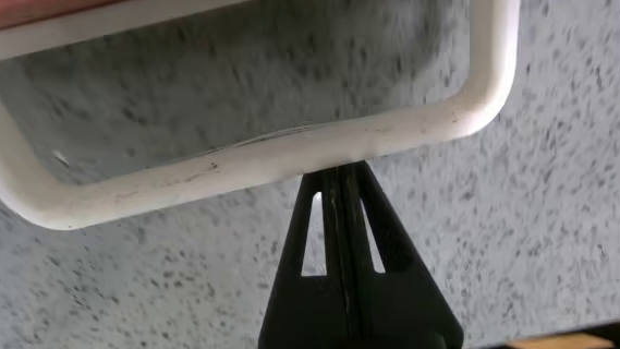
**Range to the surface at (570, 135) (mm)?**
Somewhere near 154 mm.

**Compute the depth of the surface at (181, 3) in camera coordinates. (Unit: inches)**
That's 4.3 in.

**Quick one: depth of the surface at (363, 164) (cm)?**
Approximately 10.2 cm.

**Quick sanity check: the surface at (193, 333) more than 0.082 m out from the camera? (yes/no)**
yes

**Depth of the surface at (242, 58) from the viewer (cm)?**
Looks like 12.5 cm.

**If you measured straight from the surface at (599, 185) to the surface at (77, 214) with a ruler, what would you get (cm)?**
Approximately 21.9 cm.

